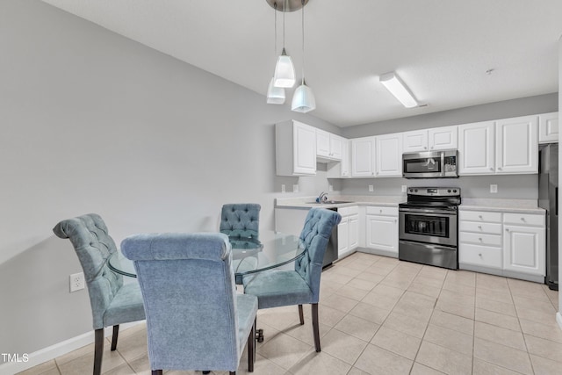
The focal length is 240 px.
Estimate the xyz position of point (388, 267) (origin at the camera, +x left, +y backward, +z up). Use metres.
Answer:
(-1.56, -3.53, -1.16)

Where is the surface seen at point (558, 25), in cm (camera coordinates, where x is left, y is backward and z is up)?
(-214, -189, 125)

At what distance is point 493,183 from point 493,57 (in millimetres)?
2051

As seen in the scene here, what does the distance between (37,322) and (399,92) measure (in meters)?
4.03

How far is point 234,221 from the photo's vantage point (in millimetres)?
2562

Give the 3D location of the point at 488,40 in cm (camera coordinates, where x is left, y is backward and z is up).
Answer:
(-177, -208, 125)

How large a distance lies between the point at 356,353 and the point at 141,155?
234cm

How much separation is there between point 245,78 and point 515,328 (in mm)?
3493

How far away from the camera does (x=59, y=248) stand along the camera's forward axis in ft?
5.74

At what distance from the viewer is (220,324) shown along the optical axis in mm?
1074

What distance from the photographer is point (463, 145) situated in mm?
3572

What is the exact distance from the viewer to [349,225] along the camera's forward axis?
3930mm

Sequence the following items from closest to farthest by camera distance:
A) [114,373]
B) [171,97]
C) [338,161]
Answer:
[114,373], [171,97], [338,161]

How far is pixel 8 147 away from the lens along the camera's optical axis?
1563mm

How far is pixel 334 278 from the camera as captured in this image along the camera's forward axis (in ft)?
10.2

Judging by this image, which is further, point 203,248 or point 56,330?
point 56,330

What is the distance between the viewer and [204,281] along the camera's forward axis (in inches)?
40.0

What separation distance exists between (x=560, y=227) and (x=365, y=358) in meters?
2.00

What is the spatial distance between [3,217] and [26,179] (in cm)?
26

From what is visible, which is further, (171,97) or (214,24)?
(171,97)

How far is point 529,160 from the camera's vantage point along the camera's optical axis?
311cm

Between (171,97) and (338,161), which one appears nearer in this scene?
(171,97)

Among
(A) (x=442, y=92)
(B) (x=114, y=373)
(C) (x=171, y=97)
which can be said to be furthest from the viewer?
(A) (x=442, y=92)
